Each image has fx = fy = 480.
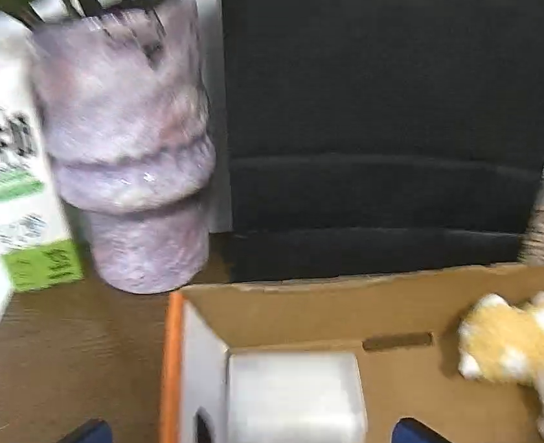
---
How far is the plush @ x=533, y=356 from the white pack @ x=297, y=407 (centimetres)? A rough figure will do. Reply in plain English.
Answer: Close to 17 centimeters.
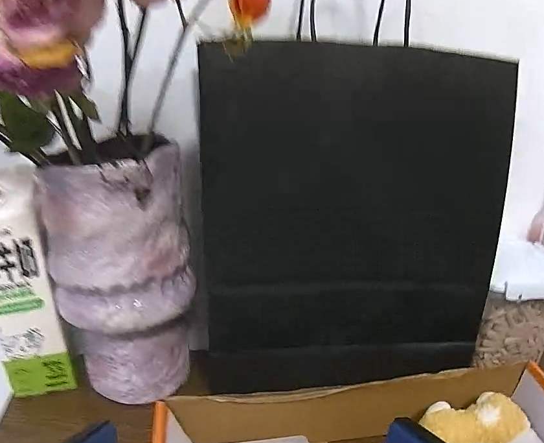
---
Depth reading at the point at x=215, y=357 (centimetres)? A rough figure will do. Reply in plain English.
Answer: That's 42 centimeters.
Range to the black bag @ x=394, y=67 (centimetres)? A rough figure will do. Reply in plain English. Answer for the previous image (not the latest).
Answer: I'd say 31 centimeters.
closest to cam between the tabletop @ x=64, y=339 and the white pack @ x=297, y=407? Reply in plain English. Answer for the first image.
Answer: Pretty sure it's the white pack.
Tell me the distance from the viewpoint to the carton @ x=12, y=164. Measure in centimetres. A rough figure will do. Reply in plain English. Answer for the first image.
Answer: Estimated at 35 centimeters.
